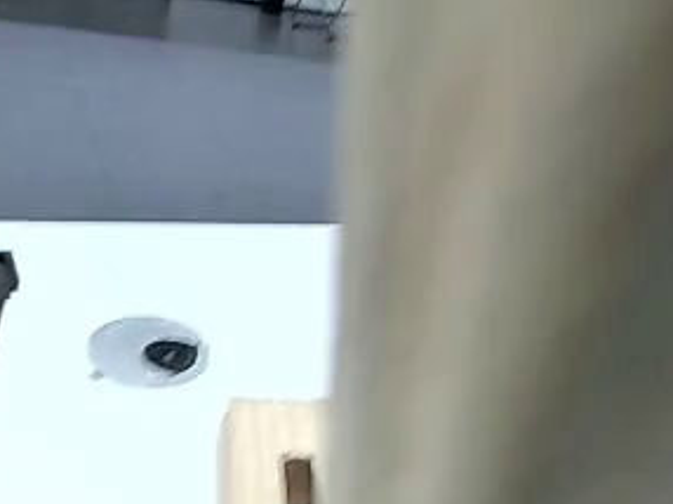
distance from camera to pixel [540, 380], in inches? Approximately 1.3 in.
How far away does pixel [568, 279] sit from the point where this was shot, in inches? Roughly 1.2 in.
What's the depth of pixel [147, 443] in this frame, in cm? Roughly 29.7 cm.
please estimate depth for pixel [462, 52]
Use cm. Pixel [462, 52] sits about 3.5 cm away.
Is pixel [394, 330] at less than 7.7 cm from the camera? Yes.
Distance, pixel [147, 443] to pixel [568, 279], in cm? Best guess: 29.0 cm.
